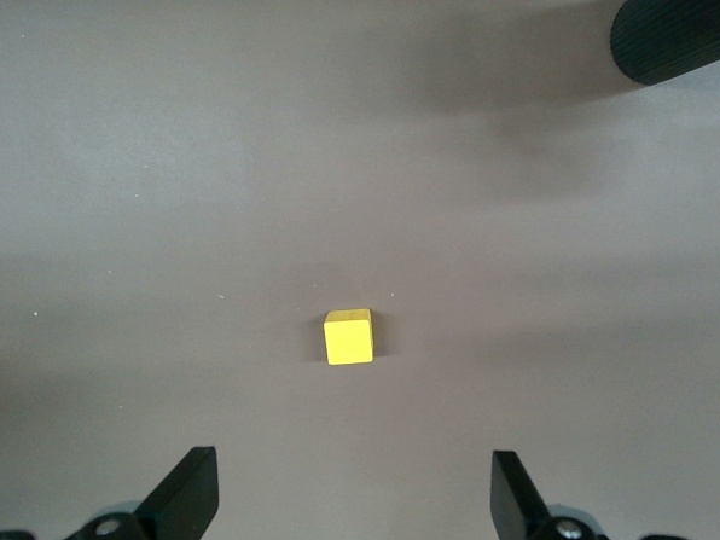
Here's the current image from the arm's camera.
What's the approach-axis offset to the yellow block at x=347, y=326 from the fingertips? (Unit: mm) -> 342mm
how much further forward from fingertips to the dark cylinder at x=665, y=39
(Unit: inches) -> 10.5in
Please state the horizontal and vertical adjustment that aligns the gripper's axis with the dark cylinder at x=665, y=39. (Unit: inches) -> 9.9in to the right, 9.8in up
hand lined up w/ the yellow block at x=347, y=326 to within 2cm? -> no
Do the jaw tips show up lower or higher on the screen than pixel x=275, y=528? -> higher
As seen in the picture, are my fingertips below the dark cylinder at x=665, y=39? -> yes
